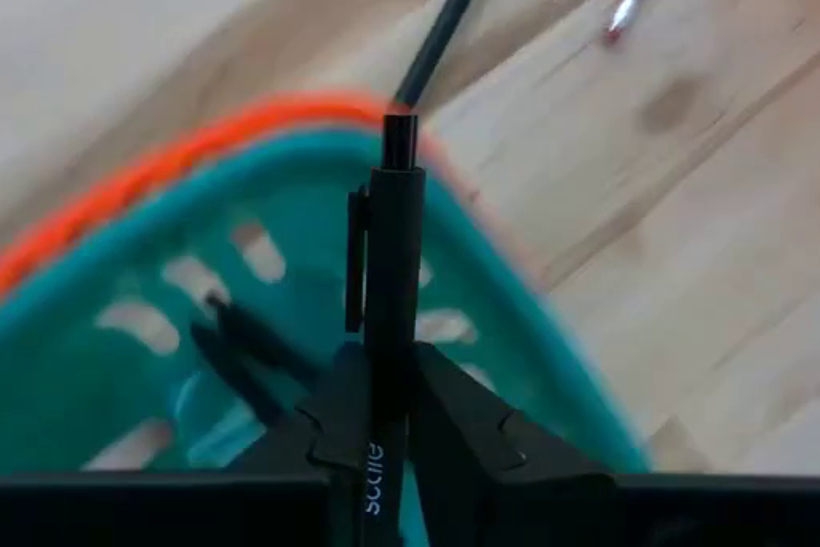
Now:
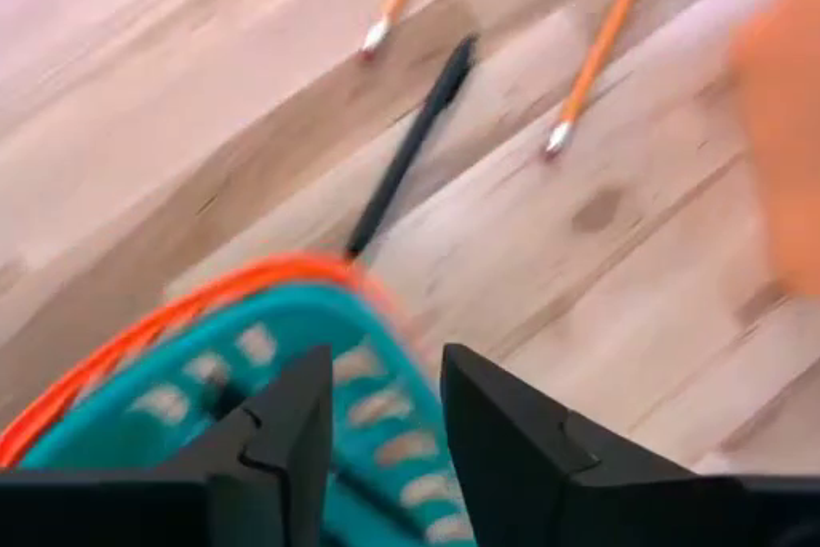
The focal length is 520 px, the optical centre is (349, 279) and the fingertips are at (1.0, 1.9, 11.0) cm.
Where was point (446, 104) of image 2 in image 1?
out of view
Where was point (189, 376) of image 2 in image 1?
[175, 288]
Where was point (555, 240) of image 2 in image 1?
[621, 138]
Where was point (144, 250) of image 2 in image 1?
[128, 148]
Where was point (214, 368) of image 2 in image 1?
[213, 287]
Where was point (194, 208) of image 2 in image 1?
[186, 100]
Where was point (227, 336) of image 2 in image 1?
[215, 215]
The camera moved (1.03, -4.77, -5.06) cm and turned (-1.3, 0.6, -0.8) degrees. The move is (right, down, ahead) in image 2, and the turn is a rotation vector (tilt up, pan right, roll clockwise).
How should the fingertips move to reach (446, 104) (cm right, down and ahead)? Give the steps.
Same point in image 1: out of view, so can't triangulate
Depth ~ 28.6 cm
Right of the camera = (x - centre x) * depth / focal length = (446 - 349) * 28.6 / 520 = 5.3 cm
Down from the camera = (y - centre y) * depth / focal length = (104 - 279) * 28.6 / 520 = -9.6 cm
From the fingertips = (right, down, depth) - fingertips = (5.3, -9.6, 28.6) - (1.0, 1.9, 11.0) = (4.3, -11.5, 17.6) cm
Would the fingertips close on that exact spot? no
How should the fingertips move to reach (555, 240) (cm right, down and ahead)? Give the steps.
Same point in image 1: (621, 138)
Lens distortion: small
Corrected for the turn = (621, 138) rotated by (1.3, -0.6, 0.8) degrees = (618, 130)
Disparity in y = 130 - 240 = -110 px
Pixels from centre = 130 - 279 = -149 px
Depth = (focal length * move down - pixels from centre * move ahead) / disparity = (520 * (-4.77) - (-149) * (-5.06)) / (-110) = (-2480.4 - 753.94) / (-110) = -3234.34 / (-110) = 29.4 cm
Right of the camera = (x - centre x) * depth / focal length = (555 - 349) * 29.4 / 520 = 11.6 cm
Down from the camera = (y - centre y) * depth / focal length = (240 - 279) * 29.4 / 520 = -2.2 cm
From the fingertips = (right, down, depth) - fingertips = (11.6, -2.2, 29.4) - (1.0, 1.9, 11.0) = (10.6, -4.1, 18.4) cm
Would the fingertips close on that exact spot? no
